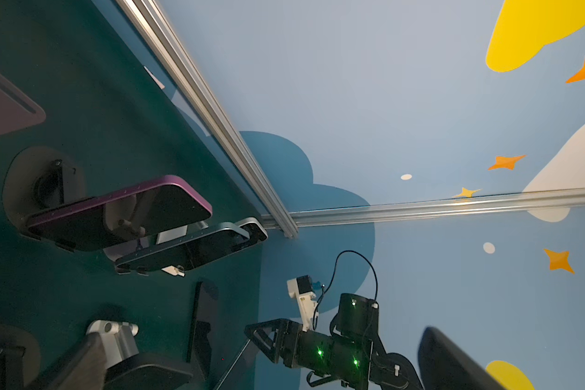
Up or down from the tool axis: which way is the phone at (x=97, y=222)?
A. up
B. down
B
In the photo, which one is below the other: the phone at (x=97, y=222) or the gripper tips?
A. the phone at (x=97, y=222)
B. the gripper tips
B
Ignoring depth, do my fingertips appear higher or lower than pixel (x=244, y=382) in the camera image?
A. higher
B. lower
A
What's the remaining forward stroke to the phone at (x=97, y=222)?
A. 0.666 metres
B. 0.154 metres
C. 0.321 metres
B
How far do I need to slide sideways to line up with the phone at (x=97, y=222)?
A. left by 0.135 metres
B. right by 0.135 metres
A
